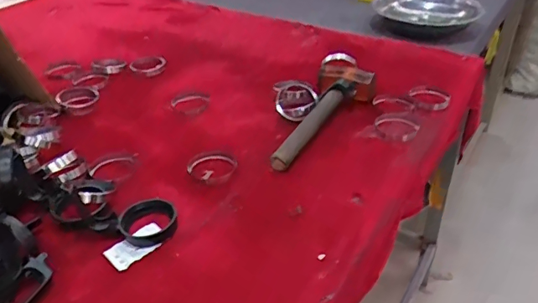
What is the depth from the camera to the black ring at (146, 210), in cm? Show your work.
Edges: (117, 223), (177, 223)
True size across the line of sight ≈ 7.4 cm
Apparent size = 177 - 117 = 60 px
Focal length ≈ 480 px
Distance = focal length * true size / apparent size = 480 * 7.4 / 60 = 59.2 cm
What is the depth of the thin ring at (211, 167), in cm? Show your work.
Edges: (186, 167), (237, 167)
True size across the line of sight ≈ 7.4 cm
Apparent size = 237 - 186 = 51 px
Distance = focal length * true size / apparent size = 480 * 7.4 / 51 = 69.6 cm
